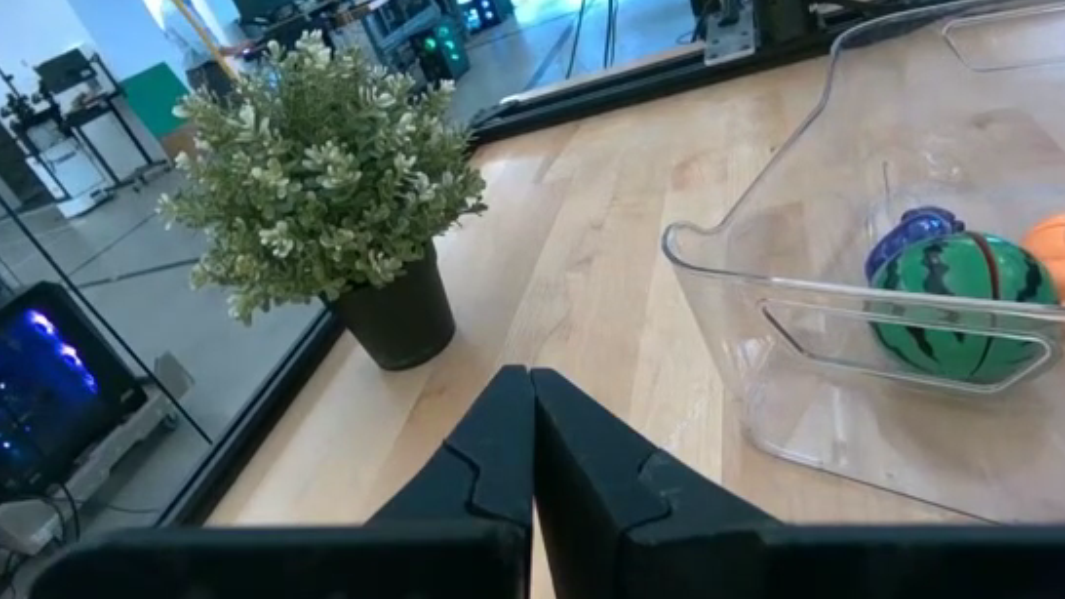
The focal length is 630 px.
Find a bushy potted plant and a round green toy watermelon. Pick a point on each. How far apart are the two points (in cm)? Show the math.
Bushy potted plant: pixel (326, 168), depth ≈ 33.3 cm
Round green toy watermelon: pixel (968, 264), depth ≈ 23.9 cm
Offset in the image plane ≈ 27.3 cm
Depth offset = 33.3 - 23.9 = 9.4 cm
Total distance = √(offset in the image plane² + depth offset²) = √(27.3² + 9.4²) = 28.9 cm
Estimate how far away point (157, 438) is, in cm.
231.0
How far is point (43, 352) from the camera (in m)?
2.150
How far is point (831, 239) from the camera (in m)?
0.381
